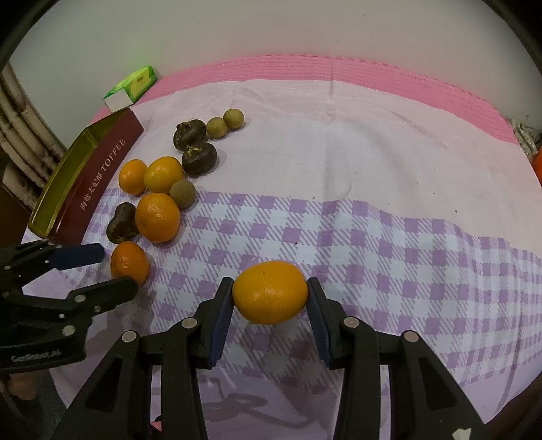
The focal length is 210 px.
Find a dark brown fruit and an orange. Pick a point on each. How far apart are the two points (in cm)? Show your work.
Dark brown fruit: at (200, 156), depth ≈ 18.1 cm
Orange: at (270, 292), depth ≈ 9.7 cm
Offset in the image plane ≈ 11.9 cm
Depth offset = 18.1 - 9.7 = 8.4 cm
Total distance = √(offset in the image plane² + depth offset²) = √(11.9² + 8.4²) = 14.6 cm
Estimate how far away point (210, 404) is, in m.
0.10
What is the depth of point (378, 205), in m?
0.15
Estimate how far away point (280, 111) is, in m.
0.23
